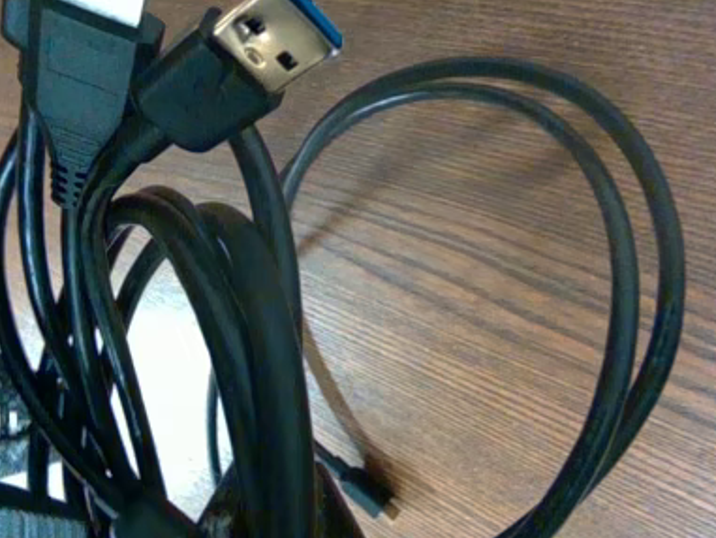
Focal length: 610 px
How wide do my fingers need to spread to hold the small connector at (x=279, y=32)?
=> 0.015 meters
